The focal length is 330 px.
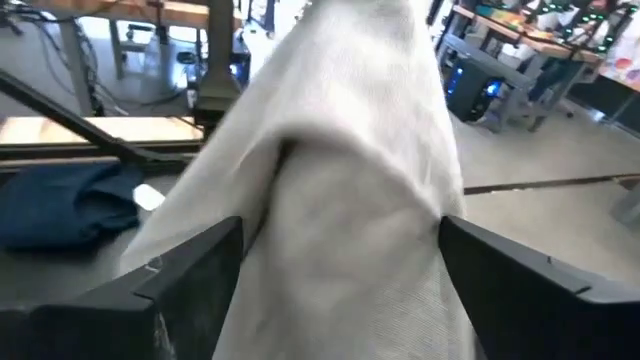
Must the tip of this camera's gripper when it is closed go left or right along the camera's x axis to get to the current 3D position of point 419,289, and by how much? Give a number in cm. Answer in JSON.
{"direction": "right", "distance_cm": 2.4}

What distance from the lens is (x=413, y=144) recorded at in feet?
0.368

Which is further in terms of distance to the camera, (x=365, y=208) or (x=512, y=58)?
(x=512, y=58)

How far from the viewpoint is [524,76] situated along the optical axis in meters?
3.058

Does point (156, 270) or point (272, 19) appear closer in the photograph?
point (156, 270)

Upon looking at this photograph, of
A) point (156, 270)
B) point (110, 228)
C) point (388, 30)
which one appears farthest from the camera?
point (110, 228)

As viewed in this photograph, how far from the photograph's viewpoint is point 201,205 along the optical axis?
114 millimetres

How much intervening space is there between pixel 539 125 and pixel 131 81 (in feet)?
13.188

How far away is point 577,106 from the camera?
4395mm

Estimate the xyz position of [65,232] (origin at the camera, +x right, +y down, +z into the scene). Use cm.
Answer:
(-32.6, 7.1, 41.5)

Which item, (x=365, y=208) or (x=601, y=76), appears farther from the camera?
(x=601, y=76)

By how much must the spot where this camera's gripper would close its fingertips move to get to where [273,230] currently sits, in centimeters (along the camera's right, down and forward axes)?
(-2.6, -0.1, 0.1)

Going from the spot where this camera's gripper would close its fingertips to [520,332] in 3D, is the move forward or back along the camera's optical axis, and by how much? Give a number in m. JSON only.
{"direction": "back", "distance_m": 0.037}

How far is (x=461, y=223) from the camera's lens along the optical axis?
9.9 centimetres

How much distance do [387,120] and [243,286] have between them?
0.253 ft

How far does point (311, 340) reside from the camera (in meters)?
0.110

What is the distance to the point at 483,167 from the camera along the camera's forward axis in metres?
2.704

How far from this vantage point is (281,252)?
0.358ft

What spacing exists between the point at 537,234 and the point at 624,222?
37.35 inches

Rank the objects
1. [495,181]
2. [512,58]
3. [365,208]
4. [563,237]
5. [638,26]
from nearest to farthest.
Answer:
[365,208], [563,237], [495,181], [512,58], [638,26]

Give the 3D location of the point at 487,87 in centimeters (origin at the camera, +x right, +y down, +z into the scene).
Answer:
(166.9, -88.8, 316.2)

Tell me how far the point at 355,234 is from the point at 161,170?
1.850 ft

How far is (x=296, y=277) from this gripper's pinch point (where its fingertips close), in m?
0.023

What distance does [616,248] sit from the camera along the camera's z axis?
2175mm

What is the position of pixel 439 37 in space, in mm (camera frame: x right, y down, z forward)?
(1501, -1729, 3967)

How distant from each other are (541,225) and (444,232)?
2617 millimetres

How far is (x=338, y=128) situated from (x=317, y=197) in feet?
0.076
